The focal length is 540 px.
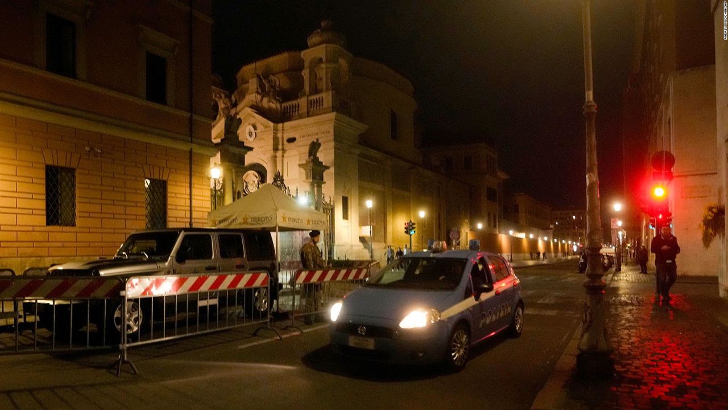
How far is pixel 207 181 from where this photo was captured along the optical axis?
58.6 feet

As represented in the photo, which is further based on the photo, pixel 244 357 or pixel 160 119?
pixel 160 119

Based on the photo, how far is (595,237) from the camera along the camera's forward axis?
24.4 ft

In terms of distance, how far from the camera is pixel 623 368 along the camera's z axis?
7.11 m

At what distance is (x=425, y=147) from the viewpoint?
66375mm

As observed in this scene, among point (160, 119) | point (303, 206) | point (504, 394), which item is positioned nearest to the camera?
point (504, 394)

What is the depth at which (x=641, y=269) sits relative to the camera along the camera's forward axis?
3195 cm

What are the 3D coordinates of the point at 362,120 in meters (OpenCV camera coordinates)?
(-0.14, -6.02, 38.25)

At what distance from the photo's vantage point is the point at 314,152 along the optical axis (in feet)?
86.5

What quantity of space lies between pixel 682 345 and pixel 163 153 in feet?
46.1

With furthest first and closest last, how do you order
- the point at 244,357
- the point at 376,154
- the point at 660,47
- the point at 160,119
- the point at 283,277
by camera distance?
the point at 376,154
the point at 660,47
the point at 283,277
the point at 160,119
the point at 244,357

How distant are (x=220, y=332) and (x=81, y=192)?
645 centimetres

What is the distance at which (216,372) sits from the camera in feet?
24.1

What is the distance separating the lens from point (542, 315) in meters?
13.0

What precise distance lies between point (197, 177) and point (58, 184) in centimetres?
451

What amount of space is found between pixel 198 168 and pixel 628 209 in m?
76.5

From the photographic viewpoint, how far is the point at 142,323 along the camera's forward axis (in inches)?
381

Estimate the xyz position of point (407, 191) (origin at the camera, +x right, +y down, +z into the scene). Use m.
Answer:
(3.47, -1.11, 42.75)

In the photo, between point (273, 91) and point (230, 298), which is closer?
point (230, 298)

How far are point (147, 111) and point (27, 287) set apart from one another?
30.7 feet

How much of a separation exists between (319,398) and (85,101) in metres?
11.7

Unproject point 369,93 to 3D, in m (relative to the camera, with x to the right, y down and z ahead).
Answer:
(0.43, -8.10, 39.06)

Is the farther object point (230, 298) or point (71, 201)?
point (71, 201)
